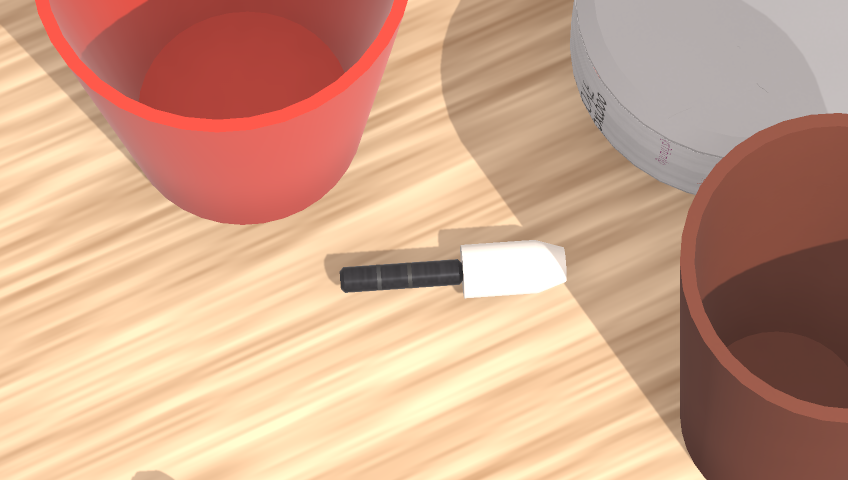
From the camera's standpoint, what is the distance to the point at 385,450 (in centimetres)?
64.5

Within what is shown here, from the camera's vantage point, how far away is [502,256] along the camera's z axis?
2.128 ft

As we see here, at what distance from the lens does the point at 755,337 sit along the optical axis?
651mm

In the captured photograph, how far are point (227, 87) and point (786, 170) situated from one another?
16.4cm

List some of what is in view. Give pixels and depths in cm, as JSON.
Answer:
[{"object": "cup", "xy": [229, 82], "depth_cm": 67.4}]

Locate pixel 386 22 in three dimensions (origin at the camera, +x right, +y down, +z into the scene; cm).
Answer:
(-0.8, -4.8, 58.7)

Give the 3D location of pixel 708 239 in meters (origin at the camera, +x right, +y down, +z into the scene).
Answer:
(0.061, 0.000, 0.572)

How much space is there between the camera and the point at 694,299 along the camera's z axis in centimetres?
54.5

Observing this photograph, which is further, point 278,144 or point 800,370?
point 800,370

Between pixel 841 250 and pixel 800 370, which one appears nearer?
pixel 841 250

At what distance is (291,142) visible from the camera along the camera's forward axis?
1.961ft

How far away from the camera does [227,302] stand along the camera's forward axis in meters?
0.658

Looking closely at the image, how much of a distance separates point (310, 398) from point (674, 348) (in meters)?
0.090

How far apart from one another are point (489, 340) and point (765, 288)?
0.233 feet

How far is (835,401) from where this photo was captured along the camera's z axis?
645mm

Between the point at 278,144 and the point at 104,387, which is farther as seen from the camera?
the point at 104,387

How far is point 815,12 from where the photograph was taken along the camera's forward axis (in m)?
0.648

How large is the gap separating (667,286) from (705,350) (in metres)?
0.114
